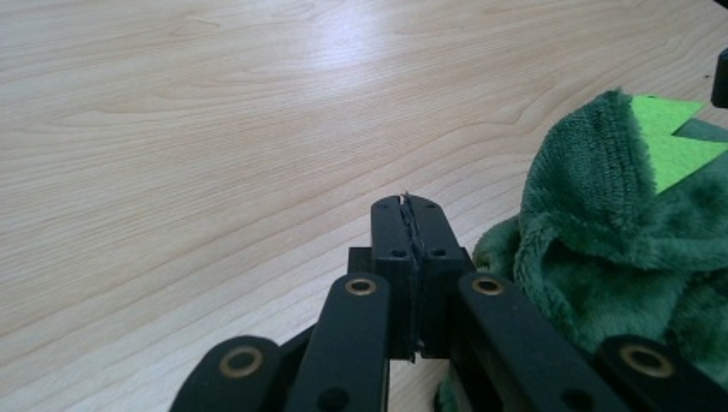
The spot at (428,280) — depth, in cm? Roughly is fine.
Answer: 7 centimetres
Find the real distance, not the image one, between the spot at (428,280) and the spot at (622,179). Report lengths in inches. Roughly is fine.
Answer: 4 inches
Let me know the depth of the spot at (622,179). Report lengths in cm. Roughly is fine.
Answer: 12 centimetres
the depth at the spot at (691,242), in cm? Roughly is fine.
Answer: 12 centimetres
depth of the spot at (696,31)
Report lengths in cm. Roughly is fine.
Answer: 35 centimetres
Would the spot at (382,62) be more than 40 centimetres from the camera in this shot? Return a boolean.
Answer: false
